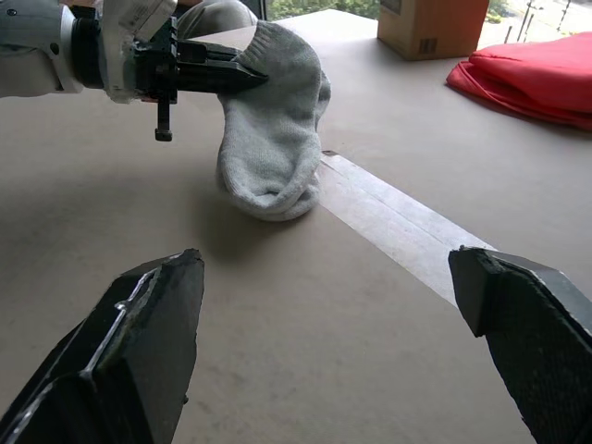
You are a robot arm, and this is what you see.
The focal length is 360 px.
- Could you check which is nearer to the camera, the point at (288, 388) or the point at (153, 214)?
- The point at (288, 388).
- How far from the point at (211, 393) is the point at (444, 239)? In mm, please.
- 168 millimeters.
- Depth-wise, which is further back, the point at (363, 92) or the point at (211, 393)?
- The point at (363, 92).
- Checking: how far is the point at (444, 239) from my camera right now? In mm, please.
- 239 millimeters.
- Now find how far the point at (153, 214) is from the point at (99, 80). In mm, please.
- 105 millimeters.
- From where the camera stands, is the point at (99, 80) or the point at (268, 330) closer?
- The point at (268, 330).
